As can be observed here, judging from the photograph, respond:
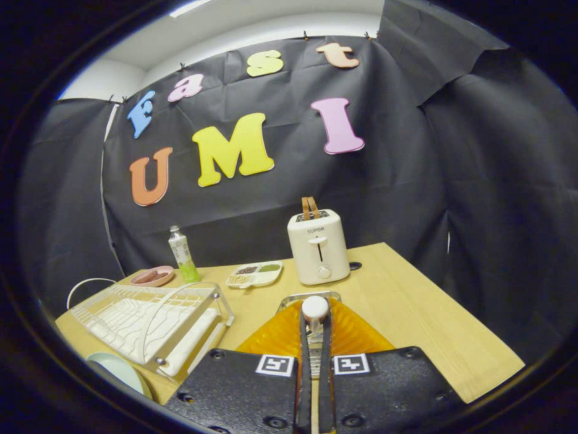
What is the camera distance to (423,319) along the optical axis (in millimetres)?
206

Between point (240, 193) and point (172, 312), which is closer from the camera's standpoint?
point (172, 312)

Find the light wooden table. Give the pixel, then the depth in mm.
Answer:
(410, 305), 257 mm

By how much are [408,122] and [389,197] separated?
391 mm

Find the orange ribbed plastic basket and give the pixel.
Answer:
[353,335]

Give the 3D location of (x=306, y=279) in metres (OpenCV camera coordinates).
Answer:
(0.036, 0.160, 0.425)

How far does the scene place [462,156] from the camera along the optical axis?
1.518 feet

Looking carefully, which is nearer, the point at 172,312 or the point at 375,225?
the point at 172,312

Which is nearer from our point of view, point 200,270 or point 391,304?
point 391,304

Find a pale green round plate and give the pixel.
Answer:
(122, 369)

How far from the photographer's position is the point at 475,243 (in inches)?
18.42

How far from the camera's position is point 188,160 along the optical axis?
75.2 centimetres

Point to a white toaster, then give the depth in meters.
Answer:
[318,247], 0.407 meters

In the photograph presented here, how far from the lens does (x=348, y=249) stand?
706mm

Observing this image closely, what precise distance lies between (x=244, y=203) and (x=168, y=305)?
494 millimetres

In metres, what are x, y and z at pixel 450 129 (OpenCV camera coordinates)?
(0.566, -0.382, 0.467)

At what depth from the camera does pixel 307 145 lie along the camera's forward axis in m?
0.705

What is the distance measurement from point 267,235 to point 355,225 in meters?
0.333

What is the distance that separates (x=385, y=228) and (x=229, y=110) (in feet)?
2.830

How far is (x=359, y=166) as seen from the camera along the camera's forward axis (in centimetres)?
69.4

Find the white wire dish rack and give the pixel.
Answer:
(149, 320)

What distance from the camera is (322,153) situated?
0.703 meters

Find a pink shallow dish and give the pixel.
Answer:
(152,277)
